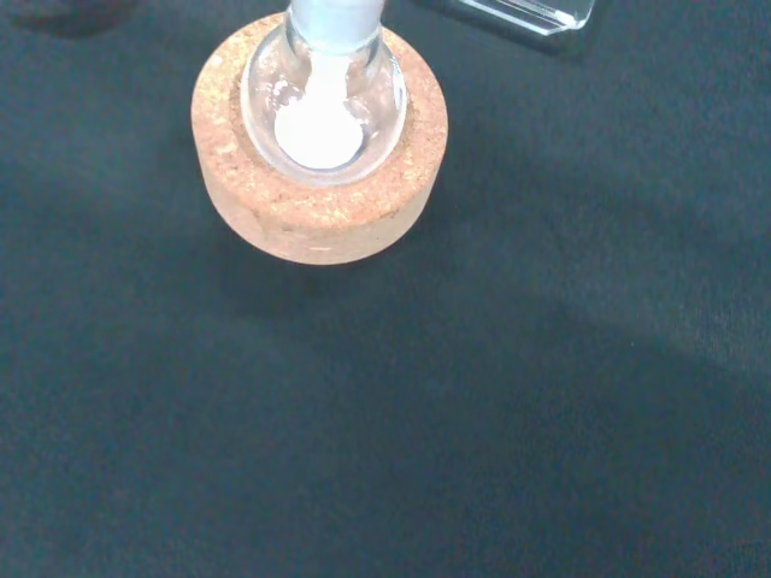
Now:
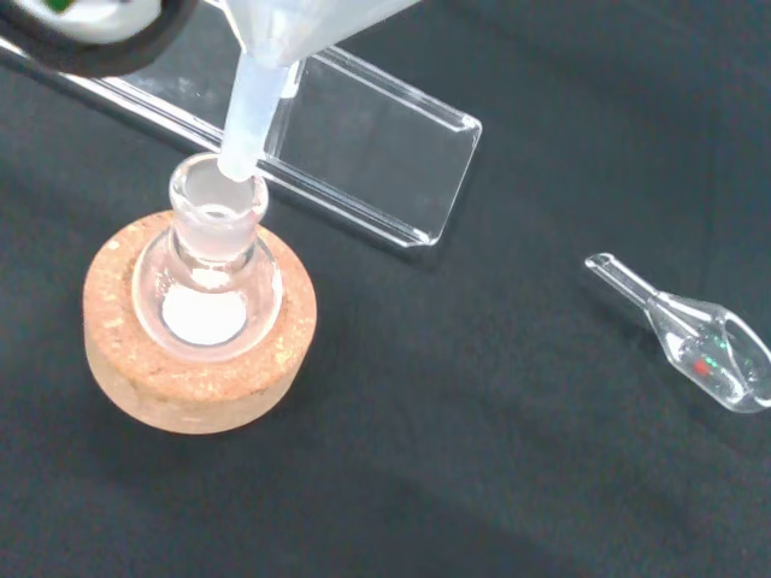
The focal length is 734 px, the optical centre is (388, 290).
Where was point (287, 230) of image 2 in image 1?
[406, 27]
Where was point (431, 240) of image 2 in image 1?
[578, 22]
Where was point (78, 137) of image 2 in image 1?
out of view
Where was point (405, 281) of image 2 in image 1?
[548, 76]
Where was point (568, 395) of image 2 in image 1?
[752, 196]
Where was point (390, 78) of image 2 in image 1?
out of view
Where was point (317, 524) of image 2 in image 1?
[464, 352]
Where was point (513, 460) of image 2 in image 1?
[686, 275]
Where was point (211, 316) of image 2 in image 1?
[329, 132]
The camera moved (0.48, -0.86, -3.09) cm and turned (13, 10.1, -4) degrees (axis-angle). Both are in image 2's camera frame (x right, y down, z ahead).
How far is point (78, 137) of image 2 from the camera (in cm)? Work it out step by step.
Match in image 1: out of view, so can't triangulate
Depth by eye ≈ 31.3 cm
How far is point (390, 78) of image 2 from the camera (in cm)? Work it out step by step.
Match in image 1: out of view, so can't triangulate
Depth by eye ≈ 40.1 cm
